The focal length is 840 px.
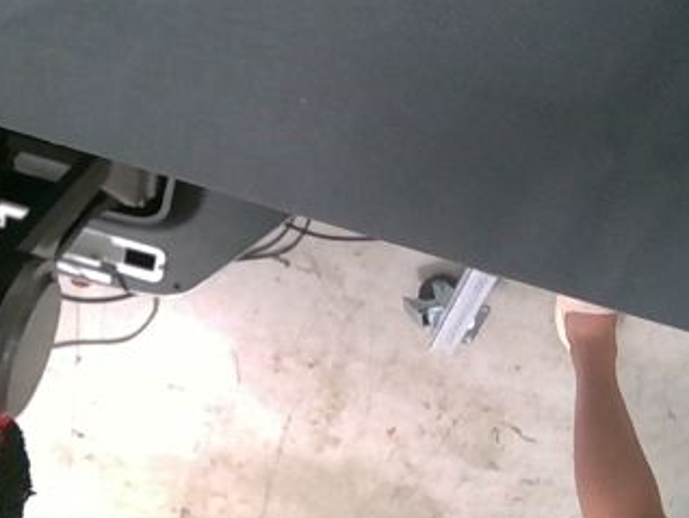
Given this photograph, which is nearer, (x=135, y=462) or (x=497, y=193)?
(x=497, y=193)

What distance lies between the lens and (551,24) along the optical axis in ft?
0.674

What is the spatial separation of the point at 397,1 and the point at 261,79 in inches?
1.68

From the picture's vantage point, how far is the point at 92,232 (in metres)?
0.987

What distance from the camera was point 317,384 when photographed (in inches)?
65.00

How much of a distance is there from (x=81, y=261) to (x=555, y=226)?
0.855m

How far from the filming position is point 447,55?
0.214m

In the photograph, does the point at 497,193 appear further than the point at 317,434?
No

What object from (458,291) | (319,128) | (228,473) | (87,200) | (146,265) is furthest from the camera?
(228,473)

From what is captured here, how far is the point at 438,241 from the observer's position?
0.829 ft

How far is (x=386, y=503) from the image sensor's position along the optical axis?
1884 mm

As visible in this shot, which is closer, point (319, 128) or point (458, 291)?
point (319, 128)

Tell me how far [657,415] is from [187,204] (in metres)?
1.172

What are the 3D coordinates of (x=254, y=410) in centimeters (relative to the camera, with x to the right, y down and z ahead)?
(-18.3, 30.9, 171.5)

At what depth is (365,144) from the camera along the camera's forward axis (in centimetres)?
23.4

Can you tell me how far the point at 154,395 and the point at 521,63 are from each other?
5.226ft

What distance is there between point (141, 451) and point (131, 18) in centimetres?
173.6

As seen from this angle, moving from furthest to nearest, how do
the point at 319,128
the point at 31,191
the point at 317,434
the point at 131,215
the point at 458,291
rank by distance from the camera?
the point at 317,434 > the point at 458,291 > the point at 131,215 > the point at 31,191 > the point at 319,128

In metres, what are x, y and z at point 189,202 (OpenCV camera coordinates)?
(-0.176, -0.064, 0.954)

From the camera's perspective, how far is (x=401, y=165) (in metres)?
0.237

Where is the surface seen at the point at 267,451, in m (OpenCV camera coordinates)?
(-0.164, 0.412, 1.795)

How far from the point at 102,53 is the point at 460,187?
0.105 m

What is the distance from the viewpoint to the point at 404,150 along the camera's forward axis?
0.233 m
